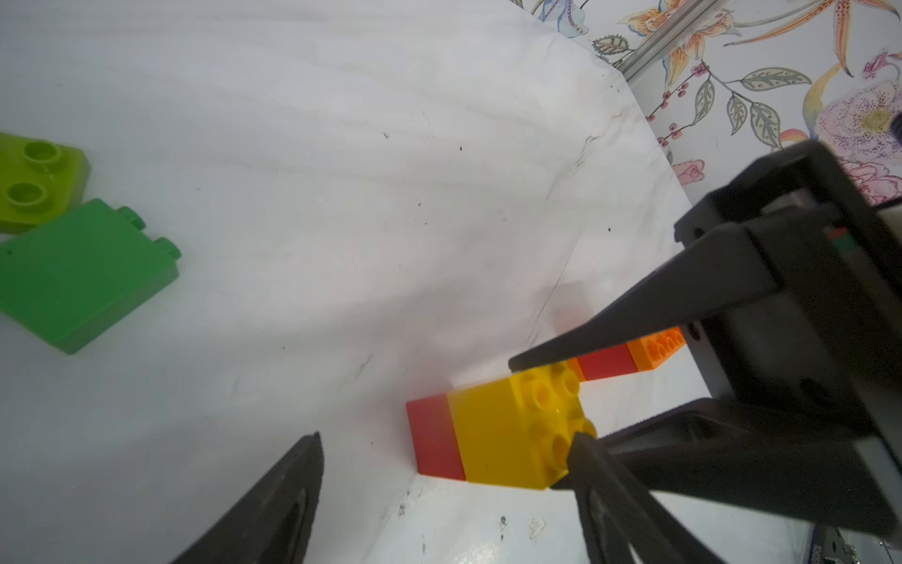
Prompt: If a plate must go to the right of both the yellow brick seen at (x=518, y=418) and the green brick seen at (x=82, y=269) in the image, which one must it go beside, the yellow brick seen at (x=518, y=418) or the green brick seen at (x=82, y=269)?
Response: the yellow brick

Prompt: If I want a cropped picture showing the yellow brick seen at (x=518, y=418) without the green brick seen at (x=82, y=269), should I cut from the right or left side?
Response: left

